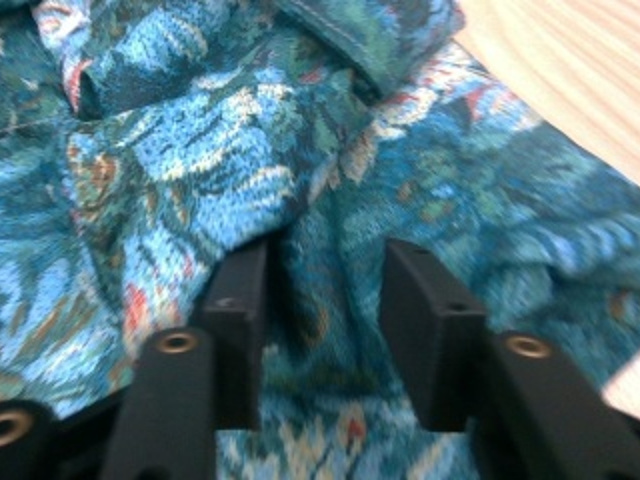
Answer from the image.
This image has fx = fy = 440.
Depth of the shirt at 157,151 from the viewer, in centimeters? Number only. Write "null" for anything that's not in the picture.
10.2
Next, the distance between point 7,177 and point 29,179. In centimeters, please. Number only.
0.8
